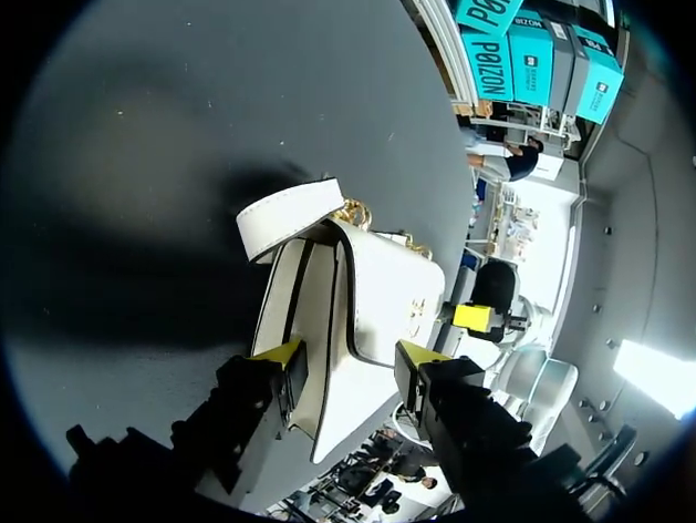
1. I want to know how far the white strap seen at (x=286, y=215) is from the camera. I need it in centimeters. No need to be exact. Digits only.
9
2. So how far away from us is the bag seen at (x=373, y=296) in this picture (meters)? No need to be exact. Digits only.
0.11
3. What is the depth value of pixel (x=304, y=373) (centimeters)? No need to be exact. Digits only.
10
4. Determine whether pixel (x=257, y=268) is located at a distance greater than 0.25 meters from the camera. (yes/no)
No
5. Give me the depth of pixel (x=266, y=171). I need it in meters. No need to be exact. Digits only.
0.11
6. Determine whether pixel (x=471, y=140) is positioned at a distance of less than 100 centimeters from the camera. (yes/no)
No
